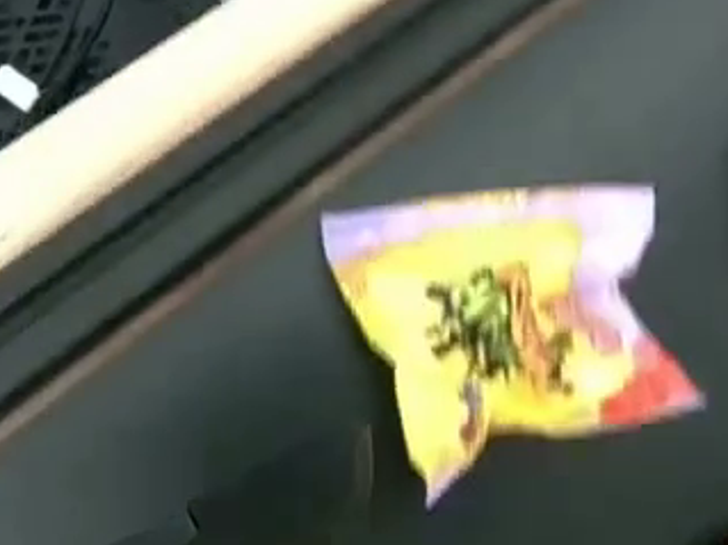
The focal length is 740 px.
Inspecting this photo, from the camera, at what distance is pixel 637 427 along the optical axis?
0.187 metres

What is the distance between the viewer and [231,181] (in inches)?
6.87

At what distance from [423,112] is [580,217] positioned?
0.050m

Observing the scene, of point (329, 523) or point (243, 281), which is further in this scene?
point (243, 281)

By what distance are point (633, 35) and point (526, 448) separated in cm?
11.9

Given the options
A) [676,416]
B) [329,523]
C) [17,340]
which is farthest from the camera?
[676,416]

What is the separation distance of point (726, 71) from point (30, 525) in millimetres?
213

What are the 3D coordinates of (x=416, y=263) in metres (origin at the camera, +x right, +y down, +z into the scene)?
(0.012, -0.002, 0.169)

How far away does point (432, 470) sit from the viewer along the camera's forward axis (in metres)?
0.158

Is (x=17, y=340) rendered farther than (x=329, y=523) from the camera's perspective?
Yes

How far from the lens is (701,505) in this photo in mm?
186

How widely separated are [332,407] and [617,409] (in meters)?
0.068

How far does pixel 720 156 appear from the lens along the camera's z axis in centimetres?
20.0

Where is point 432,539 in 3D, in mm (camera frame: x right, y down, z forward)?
(17, 66, 179)

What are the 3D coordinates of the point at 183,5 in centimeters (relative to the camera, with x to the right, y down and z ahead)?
(-10.0, -15.3, 46.4)

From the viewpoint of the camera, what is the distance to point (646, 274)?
0.635 feet

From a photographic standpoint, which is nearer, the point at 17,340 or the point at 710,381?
the point at 17,340

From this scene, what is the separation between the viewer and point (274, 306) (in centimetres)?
18.5

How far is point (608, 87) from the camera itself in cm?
20.0

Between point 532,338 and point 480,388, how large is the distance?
0.055ft

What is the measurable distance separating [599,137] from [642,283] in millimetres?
42

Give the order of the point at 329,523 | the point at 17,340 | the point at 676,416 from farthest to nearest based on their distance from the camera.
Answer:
1. the point at 676,416
2. the point at 17,340
3. the point at 329,523

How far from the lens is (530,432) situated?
0.607ft
